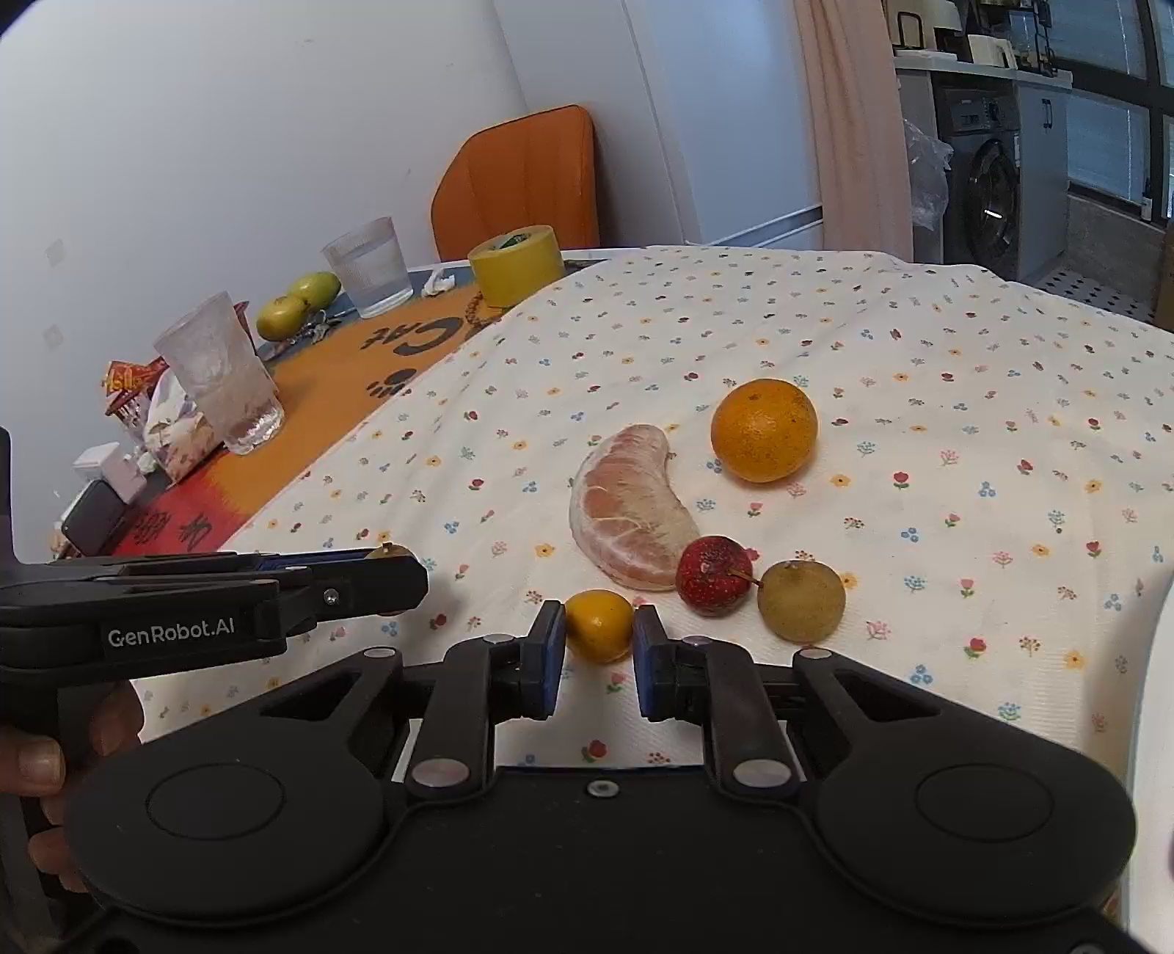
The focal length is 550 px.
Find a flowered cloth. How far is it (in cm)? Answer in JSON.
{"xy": [917, 411], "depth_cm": 22.7}
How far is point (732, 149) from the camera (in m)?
0.813
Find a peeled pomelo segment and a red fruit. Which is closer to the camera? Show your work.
Peeled pomelo segment: pixel (631, 514), depth ~ 20.2 cm
Red fruit: pixel (712, 576), depth ~ 17.1 cm
Compare the depths: 17.1 < 20.2
Closer: red fruit
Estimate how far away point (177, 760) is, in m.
0.046
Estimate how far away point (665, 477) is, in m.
0.228
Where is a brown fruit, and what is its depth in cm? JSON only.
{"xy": [800, 600], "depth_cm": 15.4}
